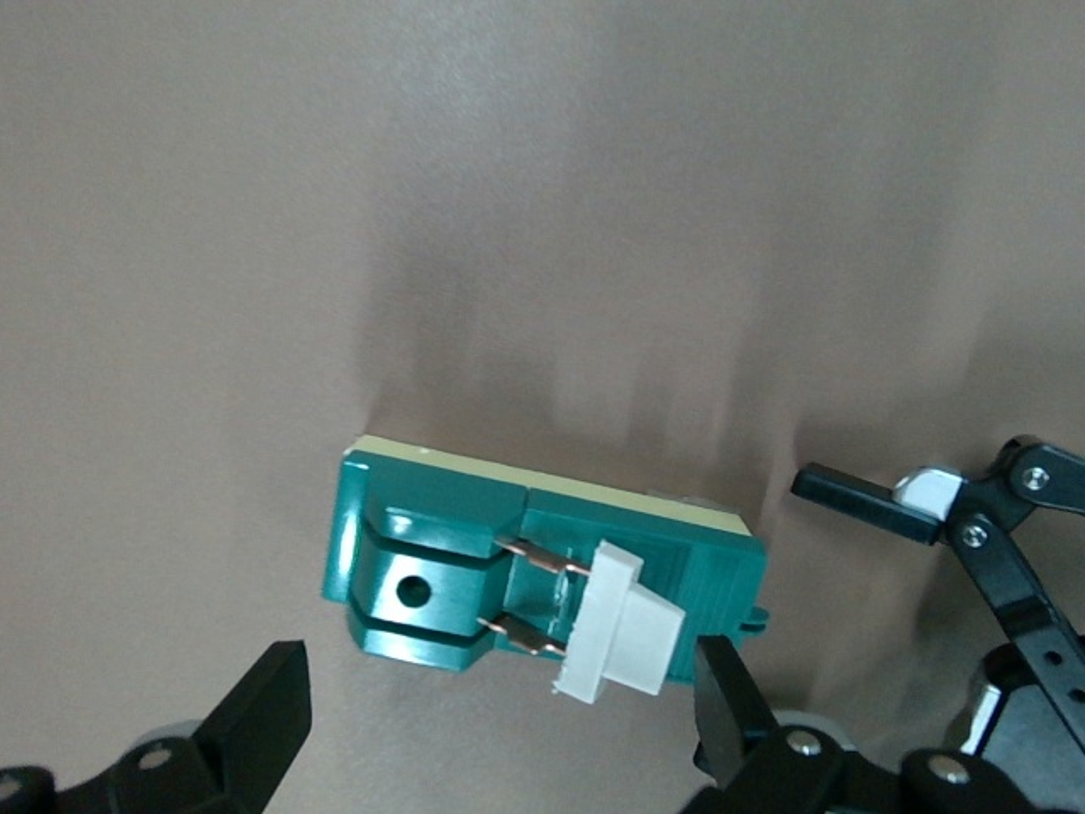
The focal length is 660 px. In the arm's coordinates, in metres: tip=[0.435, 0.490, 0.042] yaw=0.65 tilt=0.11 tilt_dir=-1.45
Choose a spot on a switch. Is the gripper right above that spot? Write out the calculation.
Switch: pixel (509, 568)
Going straight down, the gripper lands at: (505, 640)
Offset right in the image ~ 0.001 m
Offset up in the image ~ 0.017 m
Image right, in the arm's axes = (cos(yaw), sin(yaw)) = (cos(0.65), sin(0.65)) = (0.796, 0.605)
Image up, in the arm's axes = (-sin(yaw), cos(yaw)) = (-0.605, 0.796)
Move = offset right * image right + offset up * image up = 0.001 * (0.796, 0.605) + 0.017 * (-0.605, 0.796) = (-0.009, 0.014) m
Goal = tip + move = (0.435, 0.490) + (-0.009, 0.014) = (0.426, 0.504) m
Length of the move = sqrt((-0.009)**2 + 0.014**2) = 0.017 m
Lined up (within 0.02 m)? 0.017 < 0.02, so yes
